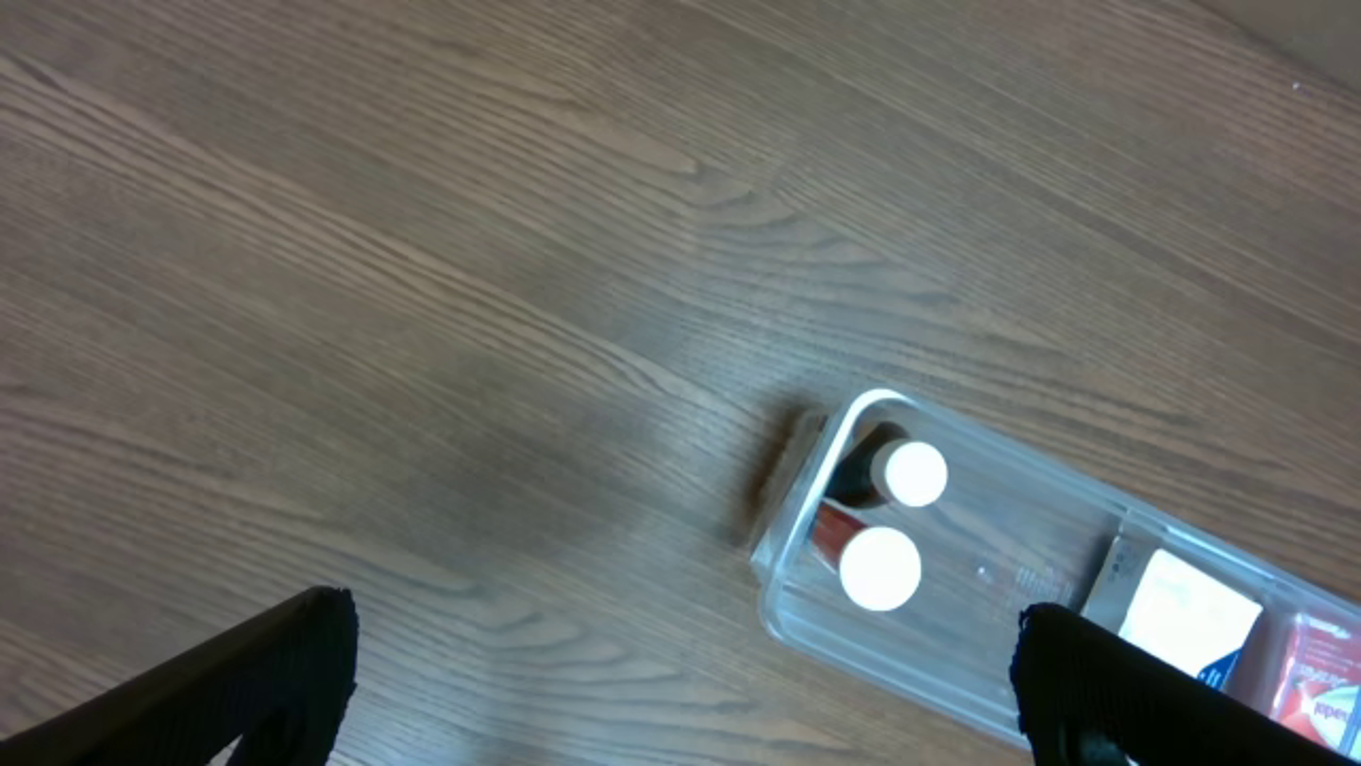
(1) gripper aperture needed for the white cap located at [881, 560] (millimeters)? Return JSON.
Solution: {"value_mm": 34}
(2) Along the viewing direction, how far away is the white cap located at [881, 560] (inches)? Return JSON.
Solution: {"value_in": 11.1}
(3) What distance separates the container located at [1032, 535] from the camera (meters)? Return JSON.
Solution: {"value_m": 0.440}
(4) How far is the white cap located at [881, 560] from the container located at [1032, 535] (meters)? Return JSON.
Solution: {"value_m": 0.213}
